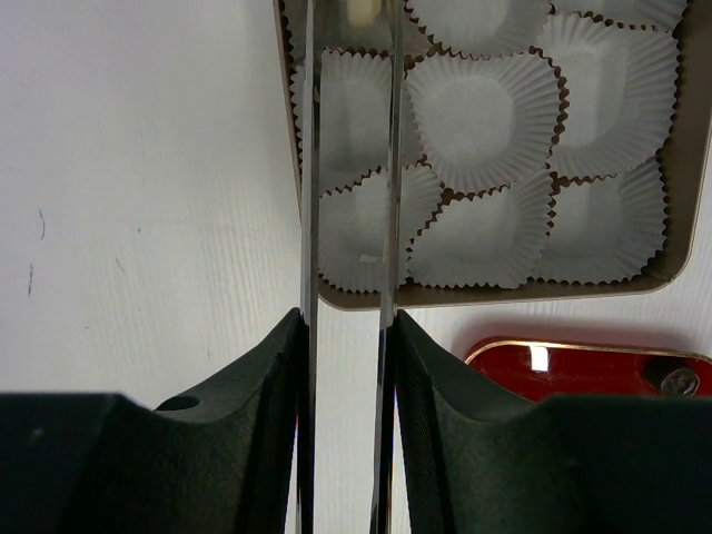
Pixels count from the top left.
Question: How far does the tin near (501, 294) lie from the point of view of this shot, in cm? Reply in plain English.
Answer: The range from the camera to the tin near (501, 294) is 22.6 centimeters.

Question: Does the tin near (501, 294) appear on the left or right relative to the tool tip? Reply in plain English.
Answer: Compared with the jaws, the tin near (501, 294) is off to the right.

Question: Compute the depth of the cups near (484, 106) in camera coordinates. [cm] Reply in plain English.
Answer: From the look of it, the cups near (484, 106) are 21.8 centimeters from the camera.

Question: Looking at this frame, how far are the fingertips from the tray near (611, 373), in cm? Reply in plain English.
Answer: From the fingertips, the distance to the tray near (611, 373) comes to 22.5 centimeters.

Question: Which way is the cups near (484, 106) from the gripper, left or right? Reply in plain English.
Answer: Measured against the claw, the cups near (484, 106) lie right.

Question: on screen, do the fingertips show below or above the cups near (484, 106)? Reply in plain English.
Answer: In the photo, the fingertips are below the cups near (484, 106).

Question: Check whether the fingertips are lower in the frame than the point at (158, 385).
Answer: No.

